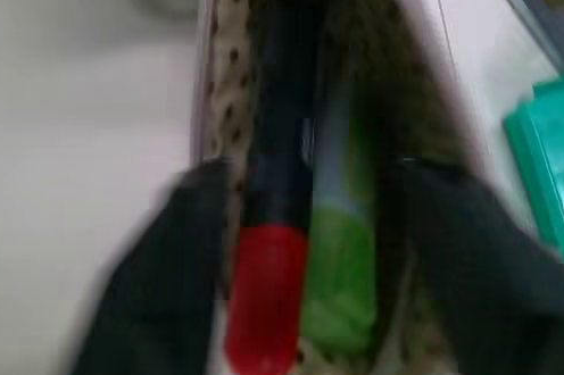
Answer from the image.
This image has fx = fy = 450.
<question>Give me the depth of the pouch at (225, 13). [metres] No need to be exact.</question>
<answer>Estimated at 0.13 m.</answer>
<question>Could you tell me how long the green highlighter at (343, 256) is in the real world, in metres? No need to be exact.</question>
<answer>0.07 m or so.</answer>
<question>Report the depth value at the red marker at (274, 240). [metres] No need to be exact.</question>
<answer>Maybe 0.11 m.</answer>
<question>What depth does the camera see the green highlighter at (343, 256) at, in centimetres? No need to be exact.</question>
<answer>Close to 11 cm.</answer>
